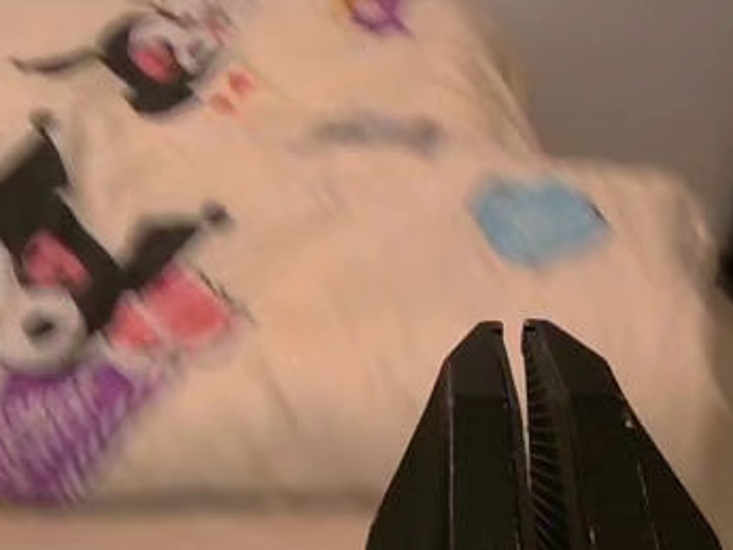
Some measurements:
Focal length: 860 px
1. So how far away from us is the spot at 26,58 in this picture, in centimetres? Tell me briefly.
From the viewpoint of this photo, the spot at 26,58 is 89.6 centimetres away.
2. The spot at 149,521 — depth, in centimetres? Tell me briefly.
The spot at 149,521 is at a depth of 49.5 centimetres.
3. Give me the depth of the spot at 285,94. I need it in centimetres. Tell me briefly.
Seen from the camera, the spot at 285,94 lies at a depth of 84.9 centimetres.
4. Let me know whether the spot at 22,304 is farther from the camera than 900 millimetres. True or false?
false
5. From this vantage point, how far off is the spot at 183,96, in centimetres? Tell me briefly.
Relative to the camera, the spot at 183,96 sits at a depth of 85.6 centimetres.
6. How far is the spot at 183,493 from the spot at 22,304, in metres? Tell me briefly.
Measured in 3D, the distance from the spot at 183,493 to the spot at 22,304 is 0.145 metres.
